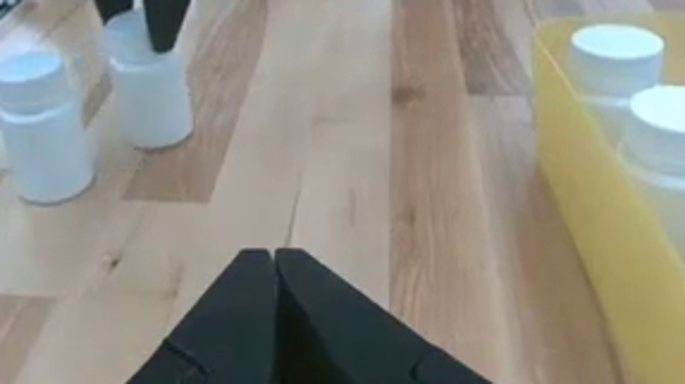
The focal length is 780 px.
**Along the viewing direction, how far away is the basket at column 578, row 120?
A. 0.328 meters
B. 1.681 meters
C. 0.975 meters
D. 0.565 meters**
A

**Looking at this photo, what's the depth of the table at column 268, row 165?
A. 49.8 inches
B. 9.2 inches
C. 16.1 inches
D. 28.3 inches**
C

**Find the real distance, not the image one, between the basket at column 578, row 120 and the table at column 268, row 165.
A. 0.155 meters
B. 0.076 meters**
A

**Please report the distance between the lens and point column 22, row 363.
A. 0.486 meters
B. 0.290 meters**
B

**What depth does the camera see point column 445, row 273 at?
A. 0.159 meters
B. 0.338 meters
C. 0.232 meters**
B

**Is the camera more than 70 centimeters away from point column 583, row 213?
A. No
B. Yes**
A

